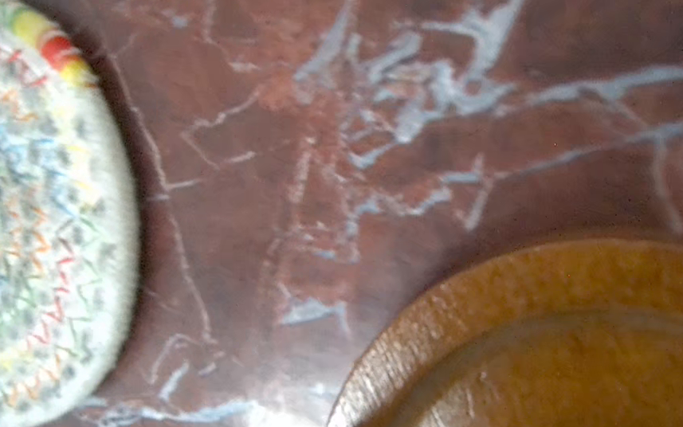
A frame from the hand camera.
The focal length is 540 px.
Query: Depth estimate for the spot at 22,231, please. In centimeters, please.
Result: 14 cm.
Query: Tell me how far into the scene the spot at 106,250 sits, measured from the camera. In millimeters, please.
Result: 126 mm.
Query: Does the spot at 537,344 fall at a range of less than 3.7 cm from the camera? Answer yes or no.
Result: No.
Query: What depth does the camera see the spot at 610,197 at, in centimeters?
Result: 8 cm.
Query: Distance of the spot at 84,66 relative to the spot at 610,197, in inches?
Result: 4 in.
